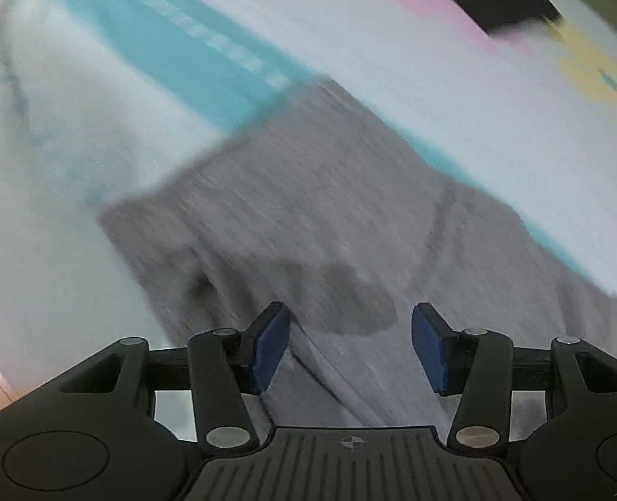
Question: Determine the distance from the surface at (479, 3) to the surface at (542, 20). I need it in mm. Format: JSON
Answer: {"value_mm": 126}

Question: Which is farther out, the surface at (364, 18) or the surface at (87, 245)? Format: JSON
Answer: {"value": "surface at (364, 18)"}

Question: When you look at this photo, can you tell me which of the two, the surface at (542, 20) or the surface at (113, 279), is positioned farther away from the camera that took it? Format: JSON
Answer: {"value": "surface at (542, 20)"}

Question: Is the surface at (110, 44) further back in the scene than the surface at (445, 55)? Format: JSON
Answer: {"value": false}

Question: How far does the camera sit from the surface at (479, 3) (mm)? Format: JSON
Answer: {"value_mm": 409}

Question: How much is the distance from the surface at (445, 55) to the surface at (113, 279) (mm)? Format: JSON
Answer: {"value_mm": 338}

